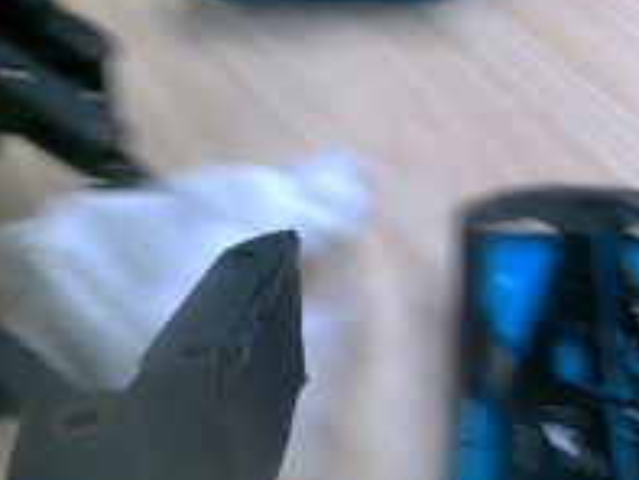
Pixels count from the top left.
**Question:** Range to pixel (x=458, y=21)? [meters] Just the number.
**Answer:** 0.273

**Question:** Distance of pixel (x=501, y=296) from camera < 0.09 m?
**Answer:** no

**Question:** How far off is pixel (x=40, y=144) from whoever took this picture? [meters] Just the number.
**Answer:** 0.183

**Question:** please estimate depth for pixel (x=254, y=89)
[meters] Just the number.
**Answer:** 0.257

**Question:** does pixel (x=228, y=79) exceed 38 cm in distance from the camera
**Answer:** no

